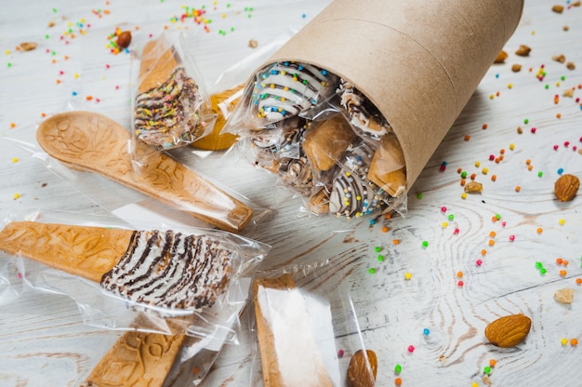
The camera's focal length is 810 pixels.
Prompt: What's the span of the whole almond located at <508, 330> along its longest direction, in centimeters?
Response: About 2.2 cm, I think.

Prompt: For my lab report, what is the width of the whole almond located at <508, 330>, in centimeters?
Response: Somewhere near 1.4 cm.

